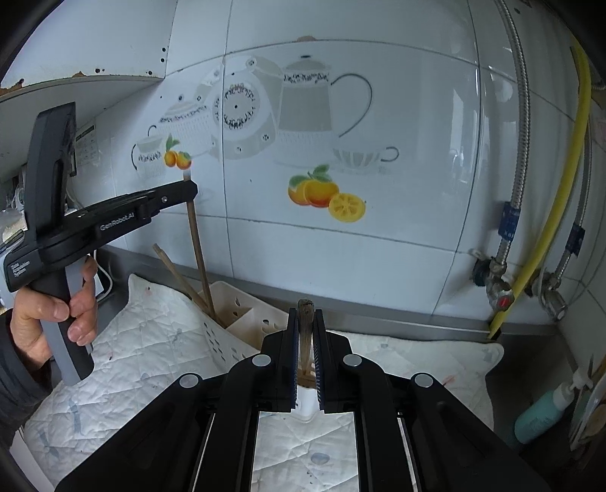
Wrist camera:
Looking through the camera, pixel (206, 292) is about 27 centimetres away.
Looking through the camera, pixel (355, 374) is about 7 centimetres away.
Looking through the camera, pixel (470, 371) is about 30 centimetres away.
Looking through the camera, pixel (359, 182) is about 26 centimetres away.
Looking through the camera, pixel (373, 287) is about 32 centimetres away.
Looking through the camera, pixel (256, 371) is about 7 centimetres away.
